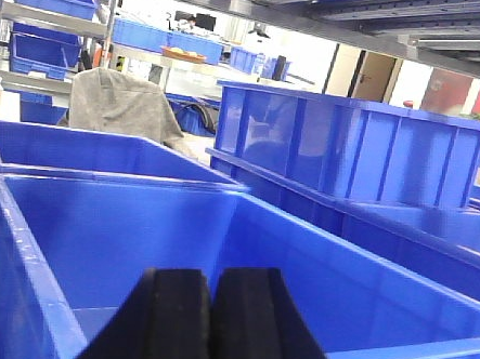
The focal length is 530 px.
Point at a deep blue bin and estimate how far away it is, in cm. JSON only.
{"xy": [347, 147], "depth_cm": 78.8}
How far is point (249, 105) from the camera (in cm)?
101.8
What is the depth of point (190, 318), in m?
0.096
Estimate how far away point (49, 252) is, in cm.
61.6
